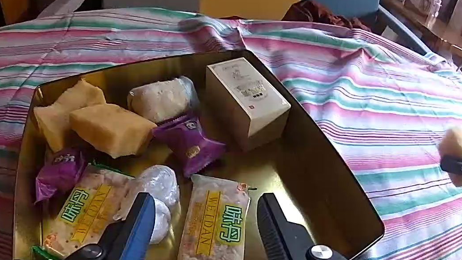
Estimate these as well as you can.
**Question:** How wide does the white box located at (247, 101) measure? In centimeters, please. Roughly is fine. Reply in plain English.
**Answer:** Edge to edge, the white box located at (247, 101) spans 7 centimetres.

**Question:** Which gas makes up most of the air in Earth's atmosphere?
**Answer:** Nitrogen, about 78 percent

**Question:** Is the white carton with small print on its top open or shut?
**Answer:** It's shut

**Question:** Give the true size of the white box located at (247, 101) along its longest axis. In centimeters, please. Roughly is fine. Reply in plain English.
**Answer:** Judging from the image, the white box located at (247, 101) is about 11 centimetres long.

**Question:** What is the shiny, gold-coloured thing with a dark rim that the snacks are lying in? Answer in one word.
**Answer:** Tray

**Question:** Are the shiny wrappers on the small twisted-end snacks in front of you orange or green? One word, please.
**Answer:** Purple

